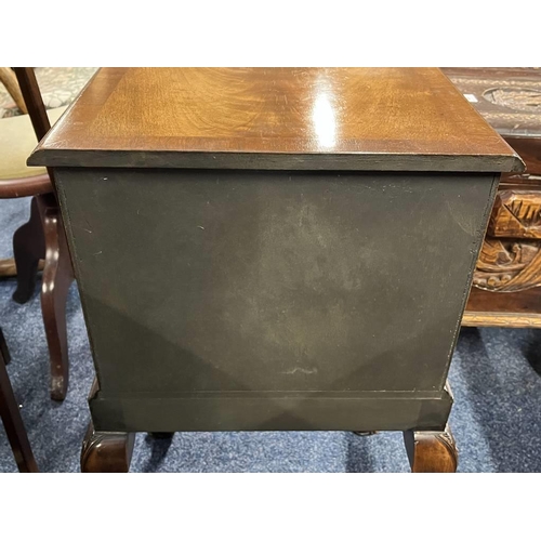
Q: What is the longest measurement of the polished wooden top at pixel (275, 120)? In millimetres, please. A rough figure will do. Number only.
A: 460
